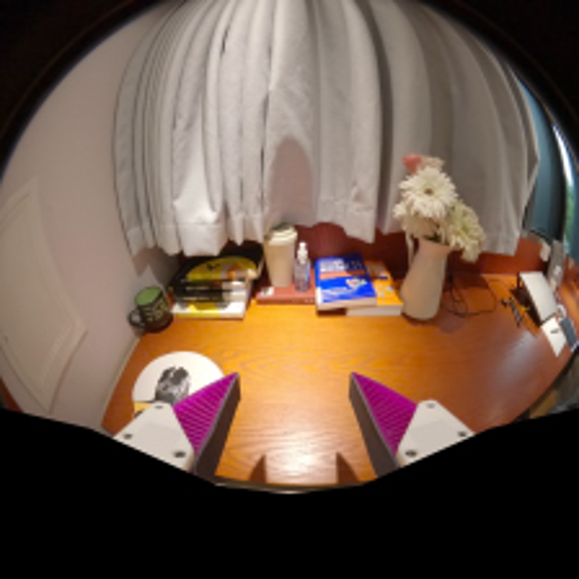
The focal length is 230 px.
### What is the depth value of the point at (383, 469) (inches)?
About 2.6 in.

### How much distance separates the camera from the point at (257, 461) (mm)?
It's roughly 287 mm from the lens.

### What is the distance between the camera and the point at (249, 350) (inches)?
Roughly 19.1 in from the viewpoint.

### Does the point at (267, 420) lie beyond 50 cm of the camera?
nope

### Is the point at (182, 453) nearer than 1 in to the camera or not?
nope

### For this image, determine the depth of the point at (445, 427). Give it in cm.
It's roughly 6.7 cm from the lens.

